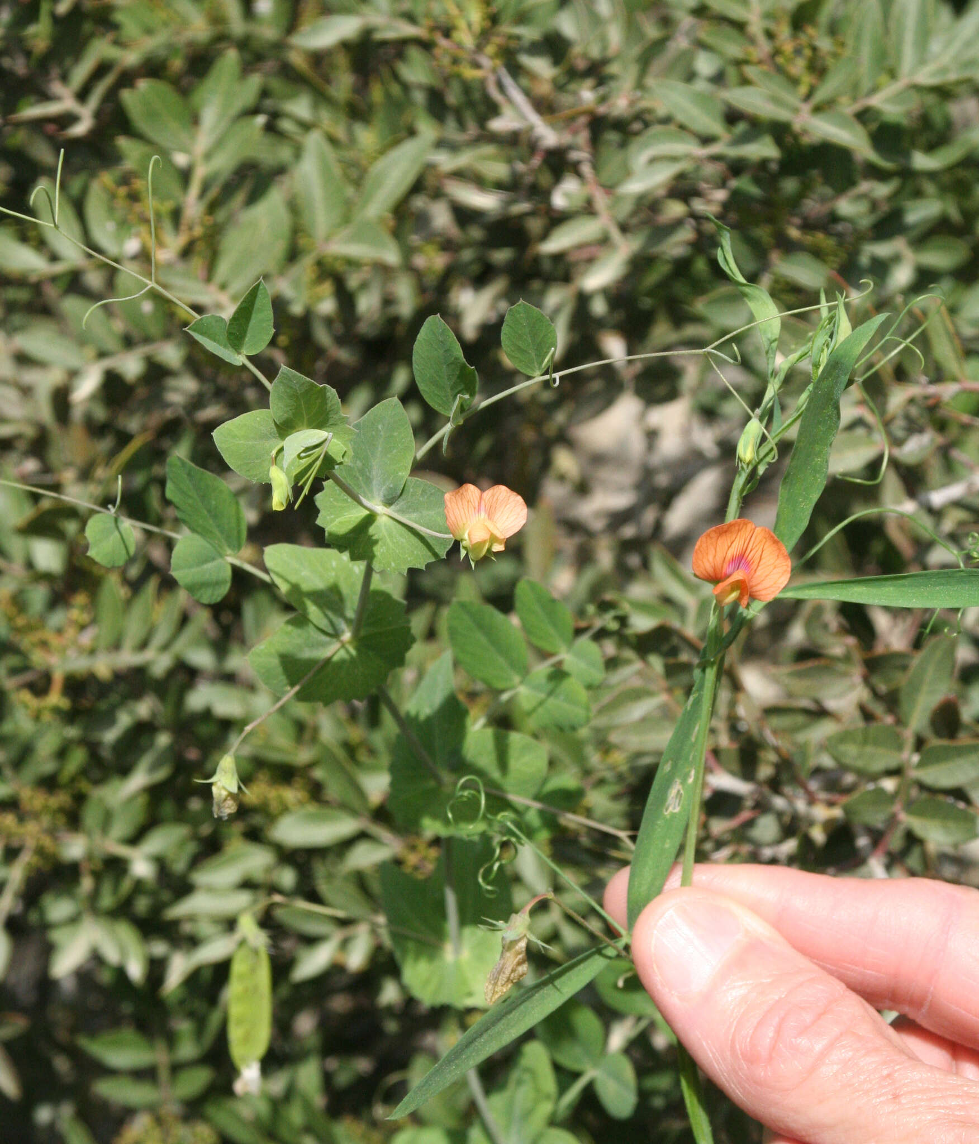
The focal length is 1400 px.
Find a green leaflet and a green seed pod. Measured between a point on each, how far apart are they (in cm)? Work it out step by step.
Green leaflet: pixel (819, 437), depth ≈ 18.1 cm
Green seed pod: pixel (250, 1000), depth ≈ 25.1 cm
Offset across the image ≈ 12.7 cm
Depth offset = 25.1 - 18.1 = 7.0 cm
Straight-line distance = √(offset across the image² + depth offset²) = √(12.7² + 7.0²) = 14.5 cm
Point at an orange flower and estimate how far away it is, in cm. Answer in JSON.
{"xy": [742, 562], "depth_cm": 18.0}
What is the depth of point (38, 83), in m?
0.310
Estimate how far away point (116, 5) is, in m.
0.304
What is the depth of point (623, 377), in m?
0.328
